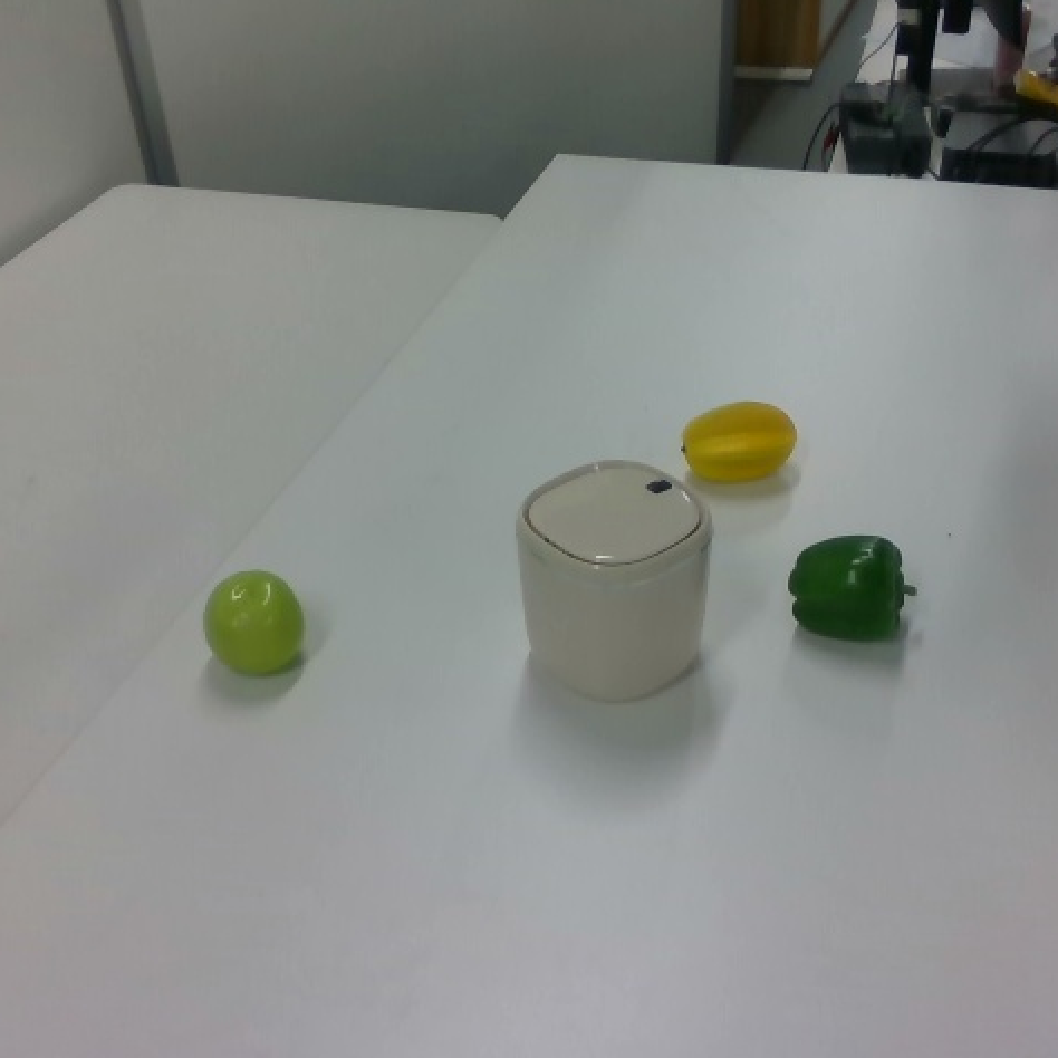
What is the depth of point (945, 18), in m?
1.14
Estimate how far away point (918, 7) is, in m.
1.05
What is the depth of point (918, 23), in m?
1.06
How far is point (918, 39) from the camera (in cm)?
106.4
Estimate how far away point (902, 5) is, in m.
1.05
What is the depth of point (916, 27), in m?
1.06
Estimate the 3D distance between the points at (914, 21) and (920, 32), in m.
0.01
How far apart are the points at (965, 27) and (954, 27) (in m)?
0.009
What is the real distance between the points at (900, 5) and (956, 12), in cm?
10.5
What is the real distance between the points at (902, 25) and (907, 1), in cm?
2.7
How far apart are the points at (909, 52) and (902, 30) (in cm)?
2.0
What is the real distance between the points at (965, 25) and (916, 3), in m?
0.10
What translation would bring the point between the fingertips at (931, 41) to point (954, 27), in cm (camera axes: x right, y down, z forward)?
2.7, -2.0, 2.6
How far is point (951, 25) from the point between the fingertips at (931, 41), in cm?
4.3
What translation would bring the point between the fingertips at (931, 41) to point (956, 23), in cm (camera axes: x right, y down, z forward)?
2.8, -2.3, 2.4
